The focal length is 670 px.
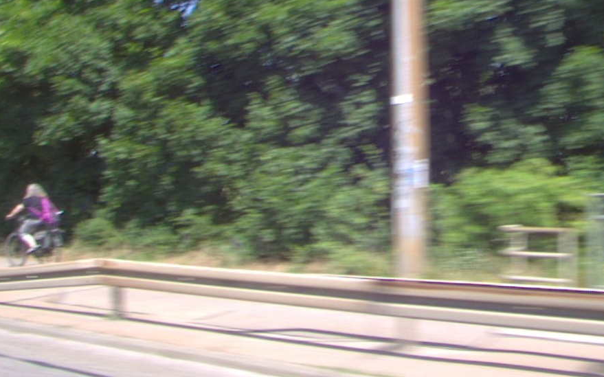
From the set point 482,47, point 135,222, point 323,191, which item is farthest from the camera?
point 135,222

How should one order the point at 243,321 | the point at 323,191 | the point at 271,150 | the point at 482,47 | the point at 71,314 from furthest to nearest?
the point at 271,150 → the point at 323,191 → the point at 482,47 → the point at 71,314 → the point at 243,321

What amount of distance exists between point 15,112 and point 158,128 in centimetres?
414

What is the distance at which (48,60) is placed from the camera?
15.3 metres

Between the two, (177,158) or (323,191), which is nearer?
(323,191)

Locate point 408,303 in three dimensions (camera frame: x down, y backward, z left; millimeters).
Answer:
(983, -5935, -956)

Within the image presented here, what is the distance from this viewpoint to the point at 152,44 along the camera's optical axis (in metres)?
16.7

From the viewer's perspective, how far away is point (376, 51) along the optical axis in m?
12.7

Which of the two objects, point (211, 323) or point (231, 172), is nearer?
point (211, 323)

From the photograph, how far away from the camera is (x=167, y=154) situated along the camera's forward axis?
1425 centimetres

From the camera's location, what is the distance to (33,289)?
9516 millimetres

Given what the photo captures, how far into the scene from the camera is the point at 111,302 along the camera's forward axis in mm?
10090

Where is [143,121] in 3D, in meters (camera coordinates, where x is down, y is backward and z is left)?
(-1.33, -14.66, 3.22)

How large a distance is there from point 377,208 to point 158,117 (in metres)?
5.30

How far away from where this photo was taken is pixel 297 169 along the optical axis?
1239 cm

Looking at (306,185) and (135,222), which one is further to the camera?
(135,222)

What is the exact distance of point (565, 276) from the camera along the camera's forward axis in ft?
28.2

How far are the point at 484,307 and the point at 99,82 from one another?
1229 centimetres

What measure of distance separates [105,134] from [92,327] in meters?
8.92

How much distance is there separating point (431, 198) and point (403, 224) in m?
0.91

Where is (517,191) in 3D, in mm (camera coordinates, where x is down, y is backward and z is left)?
(43, -10351, -3406)

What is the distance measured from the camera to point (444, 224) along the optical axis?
36.5 ft

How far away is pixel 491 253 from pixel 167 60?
851cm
